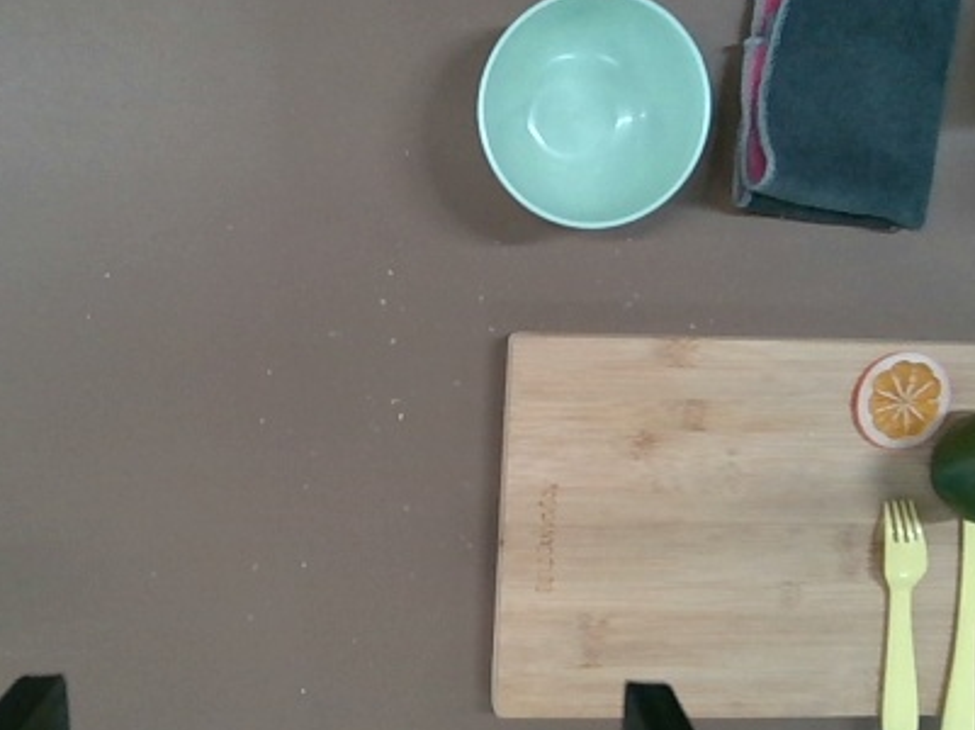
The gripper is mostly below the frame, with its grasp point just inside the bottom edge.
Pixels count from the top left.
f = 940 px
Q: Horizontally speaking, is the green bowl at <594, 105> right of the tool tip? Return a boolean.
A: true
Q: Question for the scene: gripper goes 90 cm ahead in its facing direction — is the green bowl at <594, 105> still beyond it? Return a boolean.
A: false
